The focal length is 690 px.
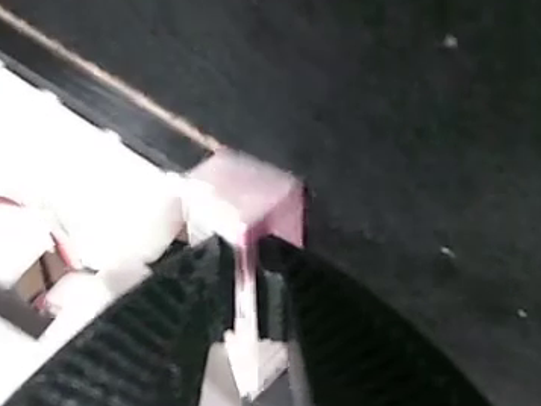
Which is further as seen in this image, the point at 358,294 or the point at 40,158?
the point at 40,158

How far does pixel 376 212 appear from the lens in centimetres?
11.1

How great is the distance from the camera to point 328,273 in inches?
4.65

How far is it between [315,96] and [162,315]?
0.04 metres

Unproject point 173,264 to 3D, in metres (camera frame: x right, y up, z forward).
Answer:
(-0.017, -0.011, 0.121)

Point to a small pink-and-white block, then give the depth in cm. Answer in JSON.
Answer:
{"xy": [259, 196], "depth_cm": 11.9}

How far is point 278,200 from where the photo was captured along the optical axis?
0.389ft

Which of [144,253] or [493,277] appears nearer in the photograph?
[493,277]

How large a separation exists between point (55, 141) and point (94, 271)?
30mm

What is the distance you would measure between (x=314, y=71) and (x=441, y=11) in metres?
0.02

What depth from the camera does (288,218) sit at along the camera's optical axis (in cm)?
12.3

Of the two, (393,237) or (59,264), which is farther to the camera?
(59,264)

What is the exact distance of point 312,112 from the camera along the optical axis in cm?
10.1

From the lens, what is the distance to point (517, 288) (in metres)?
0.10

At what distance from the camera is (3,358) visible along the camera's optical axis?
142 millimetres

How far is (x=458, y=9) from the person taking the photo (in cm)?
7.5

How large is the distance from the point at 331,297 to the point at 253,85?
0.04 meters

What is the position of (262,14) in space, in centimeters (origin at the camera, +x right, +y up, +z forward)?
(-0.1, 2.6, 9.2)
